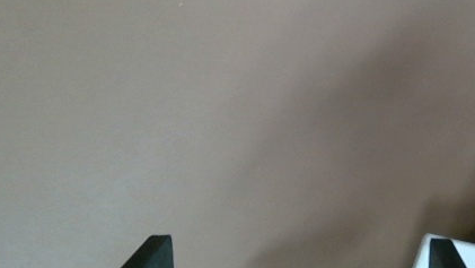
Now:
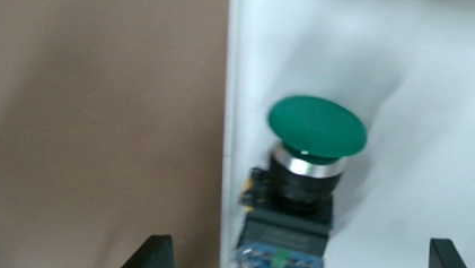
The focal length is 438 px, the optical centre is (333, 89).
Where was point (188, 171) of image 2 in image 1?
out of view
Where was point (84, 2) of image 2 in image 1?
[226, 177]
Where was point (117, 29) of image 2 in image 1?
[242, 193]
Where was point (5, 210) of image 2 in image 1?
out of view
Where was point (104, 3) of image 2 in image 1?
[237, 179]
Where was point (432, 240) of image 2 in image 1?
on the gripper
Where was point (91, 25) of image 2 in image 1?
[228, 189]
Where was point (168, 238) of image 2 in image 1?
on the gripper
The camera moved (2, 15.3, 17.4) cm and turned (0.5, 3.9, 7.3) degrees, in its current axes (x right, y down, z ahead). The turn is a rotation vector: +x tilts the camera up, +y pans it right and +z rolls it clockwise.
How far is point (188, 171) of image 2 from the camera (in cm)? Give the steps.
Match in image 1: out of view, so can't triangulate
Depth ~ 28.2 cm
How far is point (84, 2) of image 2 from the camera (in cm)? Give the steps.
Match in image 1: (226, 177)
Lens distortion: small
Without the rotation = (226, 177) rotated by (-0.5, -3.9, -7.3) degrees = (206, 198)
Disparity in y = 198 - 2 = 196 px
Pixels from centre = 198 - 89 = 109 px
Depth = (focal length * move down - pixels from centre * move ahead) / disparity = (438 * 15.3 - 109 * 17.4) / 196 = (6701.4 - 1896.6) / 196 = 4804.8 / 196 = 24.5 cm
